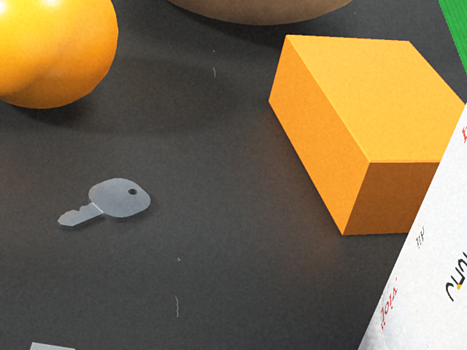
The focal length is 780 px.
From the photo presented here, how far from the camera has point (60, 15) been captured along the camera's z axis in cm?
32.9

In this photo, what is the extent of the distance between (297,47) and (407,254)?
0.176 m

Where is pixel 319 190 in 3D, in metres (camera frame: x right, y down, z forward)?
(0.040, 0.007, 0.359)

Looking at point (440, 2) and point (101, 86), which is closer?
point (101, 86)

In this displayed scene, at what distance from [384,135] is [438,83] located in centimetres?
6.8

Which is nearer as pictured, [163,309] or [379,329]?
[379,329]

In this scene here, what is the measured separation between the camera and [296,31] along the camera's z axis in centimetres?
49.5

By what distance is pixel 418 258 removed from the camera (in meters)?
0.221

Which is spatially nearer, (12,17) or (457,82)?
(12,17)

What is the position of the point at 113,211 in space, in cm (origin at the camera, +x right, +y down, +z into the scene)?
(-4.9, 1.5, 31.7)

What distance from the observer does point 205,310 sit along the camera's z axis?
287 mm

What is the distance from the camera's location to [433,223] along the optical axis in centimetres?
21.4

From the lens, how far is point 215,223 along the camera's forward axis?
0.329 meters

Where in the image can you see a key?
(109, 204)

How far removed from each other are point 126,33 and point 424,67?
169mm

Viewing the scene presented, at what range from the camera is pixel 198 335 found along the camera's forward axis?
0.278 meters

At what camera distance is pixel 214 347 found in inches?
10.80

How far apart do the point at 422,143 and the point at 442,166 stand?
12.0 cm
